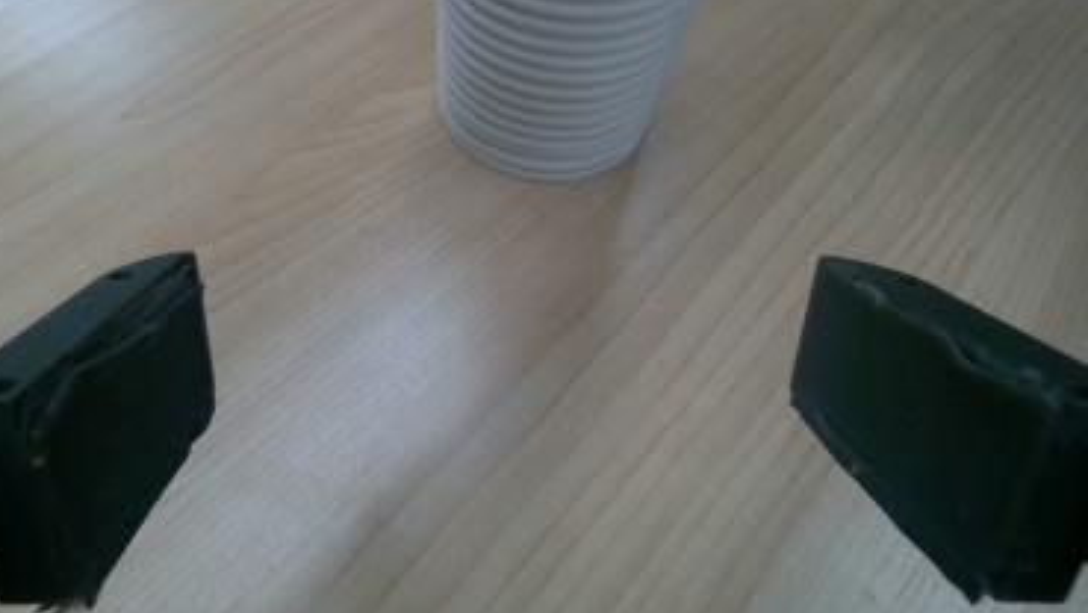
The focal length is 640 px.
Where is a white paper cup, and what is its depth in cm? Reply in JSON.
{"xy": [564, 7], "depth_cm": 14.7}
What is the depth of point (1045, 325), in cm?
18.3
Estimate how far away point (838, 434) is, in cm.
8.8
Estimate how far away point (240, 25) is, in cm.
23.5
